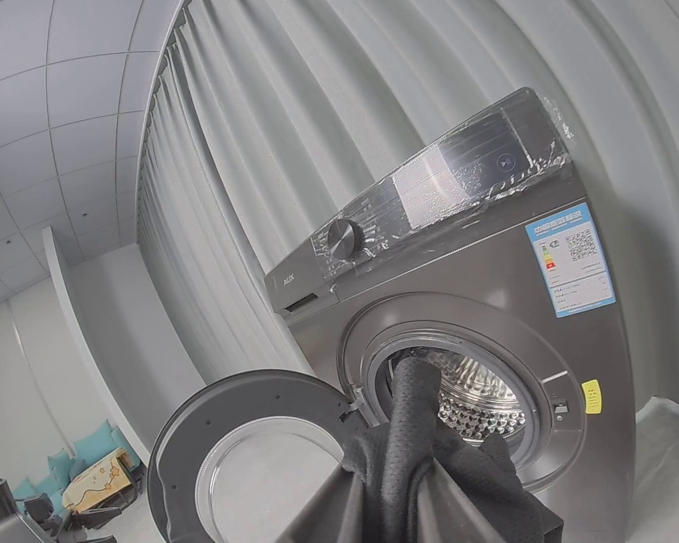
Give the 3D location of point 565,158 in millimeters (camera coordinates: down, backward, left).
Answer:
(-113, -186, -200)

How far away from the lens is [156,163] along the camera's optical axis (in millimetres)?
2194

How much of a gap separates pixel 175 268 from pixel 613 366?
309.6 cm

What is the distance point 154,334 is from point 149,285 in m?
0.752

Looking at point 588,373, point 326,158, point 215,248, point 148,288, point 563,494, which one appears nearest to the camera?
point 588,373

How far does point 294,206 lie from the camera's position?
1114 mm

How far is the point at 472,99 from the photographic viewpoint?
0.607 metres

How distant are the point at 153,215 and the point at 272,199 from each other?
7.644 ft

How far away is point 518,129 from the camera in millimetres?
213

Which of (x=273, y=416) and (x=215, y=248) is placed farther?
(x=215, y=248)

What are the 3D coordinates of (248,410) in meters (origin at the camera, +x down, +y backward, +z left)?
(0.238, -0.425, 0.168)

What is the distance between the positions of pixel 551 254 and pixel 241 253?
1.402 m

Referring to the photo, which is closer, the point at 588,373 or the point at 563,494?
the point at 588,373

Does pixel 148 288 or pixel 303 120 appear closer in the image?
pixel 303 120

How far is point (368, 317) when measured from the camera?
0.440 metres

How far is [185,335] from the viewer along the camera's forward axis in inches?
130.16

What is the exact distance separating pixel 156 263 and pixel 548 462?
404.5cm

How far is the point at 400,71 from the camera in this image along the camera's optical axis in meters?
0.716

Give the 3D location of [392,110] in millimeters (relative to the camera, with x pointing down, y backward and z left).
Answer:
(-520, -791, -154)

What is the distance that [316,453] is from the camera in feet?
1.460

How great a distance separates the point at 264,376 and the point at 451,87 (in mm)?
833

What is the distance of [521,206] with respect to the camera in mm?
232

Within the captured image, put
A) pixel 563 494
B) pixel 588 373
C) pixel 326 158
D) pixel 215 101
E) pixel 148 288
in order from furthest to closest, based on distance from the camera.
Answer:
pixel 148 288, pixel 215 101, pixel 326 158, pixel 563 494, pixel 588 373
